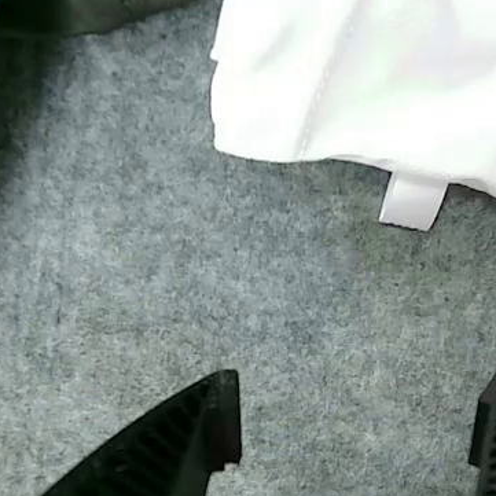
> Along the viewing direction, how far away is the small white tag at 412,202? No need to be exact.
About 17 centimetres.
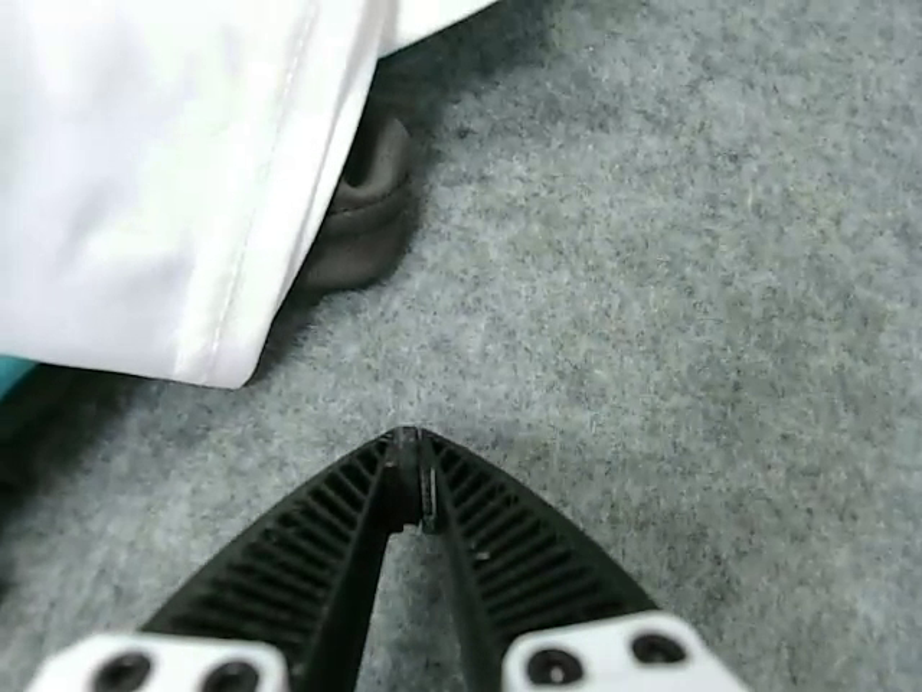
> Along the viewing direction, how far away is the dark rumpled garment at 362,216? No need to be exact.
About 15 centimetres.
